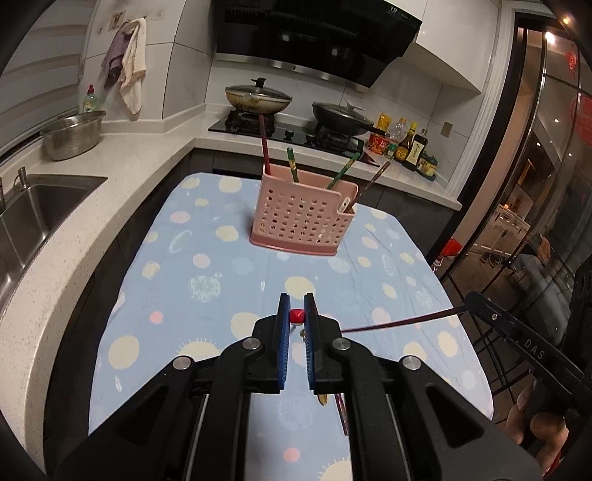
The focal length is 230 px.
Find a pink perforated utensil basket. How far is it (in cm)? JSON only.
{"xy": [296, 218], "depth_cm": 41.1}
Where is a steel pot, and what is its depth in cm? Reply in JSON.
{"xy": [255, 99], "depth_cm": 79.8}
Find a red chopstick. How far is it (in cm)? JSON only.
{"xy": [266, 161], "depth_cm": 38.7}
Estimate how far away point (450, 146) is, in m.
1.065
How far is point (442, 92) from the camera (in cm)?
107.0
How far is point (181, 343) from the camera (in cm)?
24.7
